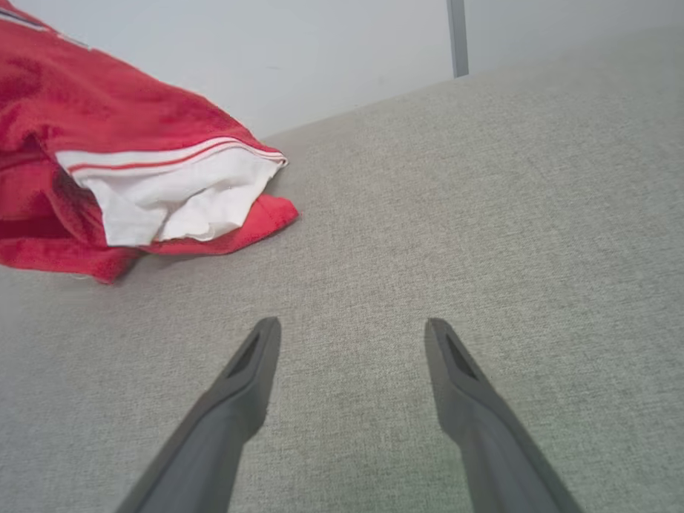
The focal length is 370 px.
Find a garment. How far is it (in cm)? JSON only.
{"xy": [22, 146], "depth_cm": 21.1}
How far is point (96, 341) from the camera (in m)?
0.241
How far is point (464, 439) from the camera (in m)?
0.078
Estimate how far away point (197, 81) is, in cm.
54.7
